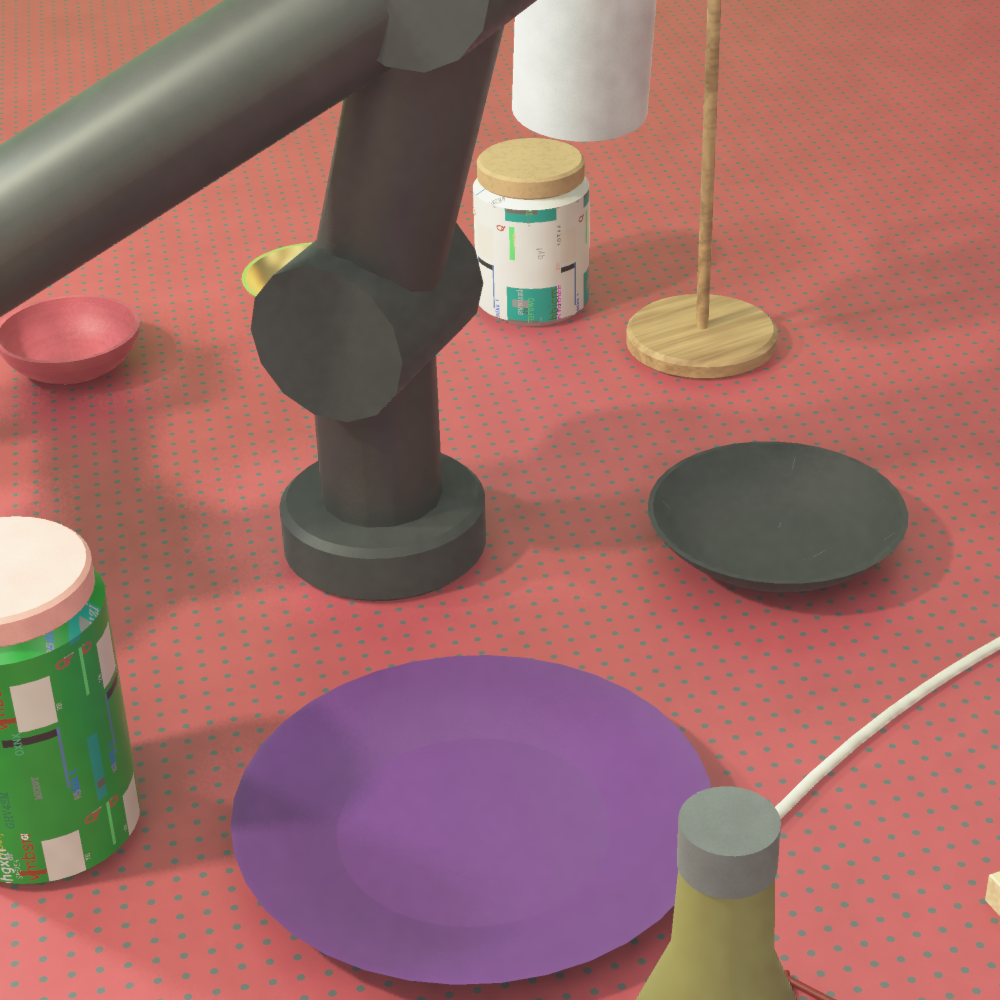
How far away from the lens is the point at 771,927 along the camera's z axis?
22.94 inches

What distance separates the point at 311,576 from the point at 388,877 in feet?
0.77

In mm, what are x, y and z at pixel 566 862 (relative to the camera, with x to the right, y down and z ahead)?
(30, 164, 878)

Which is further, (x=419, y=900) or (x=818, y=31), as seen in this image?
(x=818, y=31)

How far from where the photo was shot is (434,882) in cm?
86.9

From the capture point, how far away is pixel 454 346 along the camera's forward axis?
129.9 cm

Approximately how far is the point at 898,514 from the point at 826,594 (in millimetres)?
64

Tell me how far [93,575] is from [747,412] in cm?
51.0

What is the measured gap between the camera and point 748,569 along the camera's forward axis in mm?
1067

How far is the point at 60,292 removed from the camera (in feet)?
4.53

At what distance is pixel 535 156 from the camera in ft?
4.23

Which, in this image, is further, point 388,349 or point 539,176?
point 539,176

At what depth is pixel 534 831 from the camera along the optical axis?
896mm

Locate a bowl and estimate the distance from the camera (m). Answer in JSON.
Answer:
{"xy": [777, 515], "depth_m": 1.111}

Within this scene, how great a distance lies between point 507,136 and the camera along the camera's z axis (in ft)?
5.25

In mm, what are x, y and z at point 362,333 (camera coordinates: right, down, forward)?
(-69, -83, 968)

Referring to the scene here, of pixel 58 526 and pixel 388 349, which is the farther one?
pixel 388 349

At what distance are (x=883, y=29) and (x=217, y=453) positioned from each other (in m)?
0.90
